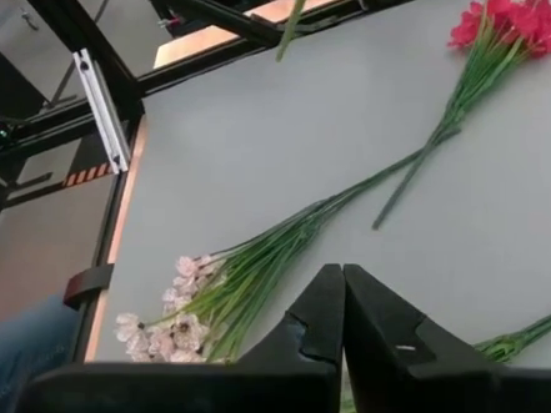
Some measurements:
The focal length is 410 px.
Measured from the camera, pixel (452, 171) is 0.322 m away.
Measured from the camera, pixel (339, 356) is 0.061 m away.
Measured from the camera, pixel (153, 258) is 0.391 m away.
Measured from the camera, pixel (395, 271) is 0.290 m away.
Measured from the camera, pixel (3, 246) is 1.996 m away.
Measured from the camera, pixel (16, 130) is 0.633 m away.
